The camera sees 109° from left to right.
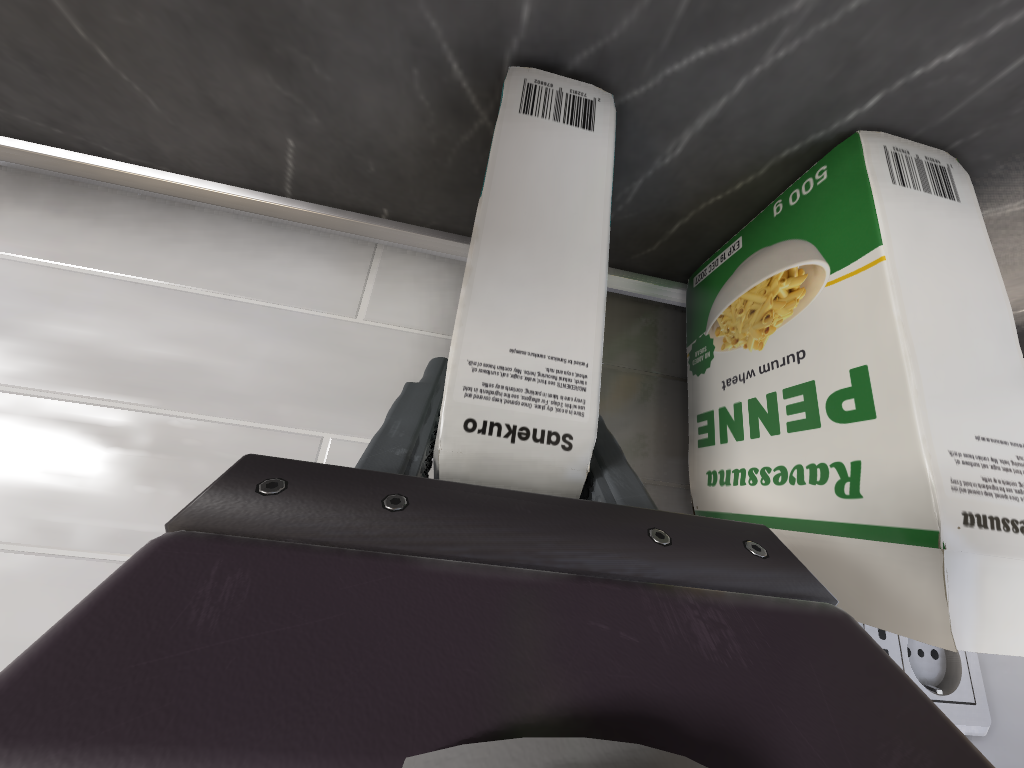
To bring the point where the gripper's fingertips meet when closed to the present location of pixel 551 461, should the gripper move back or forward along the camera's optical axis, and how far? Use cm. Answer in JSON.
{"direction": "back", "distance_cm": 8.5}

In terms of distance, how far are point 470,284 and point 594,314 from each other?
0.129 ft

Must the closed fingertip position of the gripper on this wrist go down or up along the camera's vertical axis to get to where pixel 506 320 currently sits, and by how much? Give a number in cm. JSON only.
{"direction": "up", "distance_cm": 2.2}

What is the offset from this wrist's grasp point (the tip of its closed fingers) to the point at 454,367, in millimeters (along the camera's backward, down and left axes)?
(83, -8, 10)

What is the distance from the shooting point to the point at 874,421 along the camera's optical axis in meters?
0.129

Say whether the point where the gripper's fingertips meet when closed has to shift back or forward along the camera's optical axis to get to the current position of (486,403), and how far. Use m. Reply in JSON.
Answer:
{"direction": "back", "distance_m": 0.084}

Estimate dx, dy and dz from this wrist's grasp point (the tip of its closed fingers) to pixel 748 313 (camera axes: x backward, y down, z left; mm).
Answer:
(-11, -41, -133)

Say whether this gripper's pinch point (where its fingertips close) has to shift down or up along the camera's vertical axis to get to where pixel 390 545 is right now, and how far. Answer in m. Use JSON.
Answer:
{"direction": "down", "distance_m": 0.022}

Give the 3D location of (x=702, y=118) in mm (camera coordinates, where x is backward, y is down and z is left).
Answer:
(-160, -115, -83)

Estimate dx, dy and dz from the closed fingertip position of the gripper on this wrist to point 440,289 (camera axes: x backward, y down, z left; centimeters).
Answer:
(-6.8, -6.8, 4.3)

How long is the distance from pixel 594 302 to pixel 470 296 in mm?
39

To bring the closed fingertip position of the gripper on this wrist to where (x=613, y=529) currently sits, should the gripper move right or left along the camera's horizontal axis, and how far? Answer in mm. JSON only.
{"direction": "right", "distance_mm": 26}

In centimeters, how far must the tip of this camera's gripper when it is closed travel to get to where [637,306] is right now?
14.9

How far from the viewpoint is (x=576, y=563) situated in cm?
6.1

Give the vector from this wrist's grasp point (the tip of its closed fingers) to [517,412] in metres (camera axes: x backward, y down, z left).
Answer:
(0.083, 0.005, -0.008)

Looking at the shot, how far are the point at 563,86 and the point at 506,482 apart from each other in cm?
14.8

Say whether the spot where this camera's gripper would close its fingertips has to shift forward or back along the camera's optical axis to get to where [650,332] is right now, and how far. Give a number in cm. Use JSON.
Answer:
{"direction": "forward", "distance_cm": 8.6}

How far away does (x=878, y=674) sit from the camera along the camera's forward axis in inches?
2.06

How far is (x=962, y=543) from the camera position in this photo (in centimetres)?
10.7

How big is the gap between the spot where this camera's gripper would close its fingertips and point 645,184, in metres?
0.134
